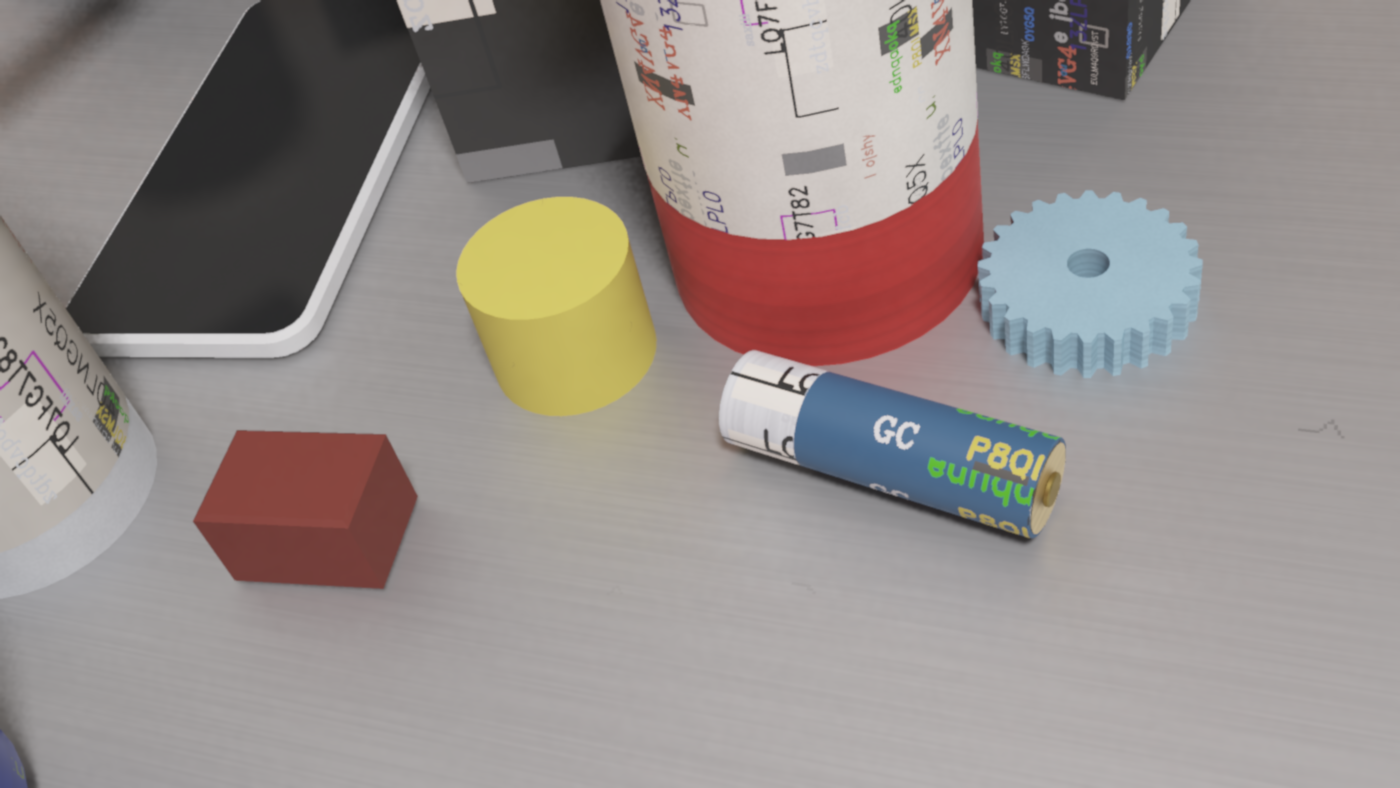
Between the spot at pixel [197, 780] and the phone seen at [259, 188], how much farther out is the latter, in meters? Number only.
0.114
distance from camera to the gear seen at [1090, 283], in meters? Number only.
0.334
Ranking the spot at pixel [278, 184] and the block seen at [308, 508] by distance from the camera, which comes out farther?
spot at pixel [278, 184]
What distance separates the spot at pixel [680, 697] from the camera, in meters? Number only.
0.296
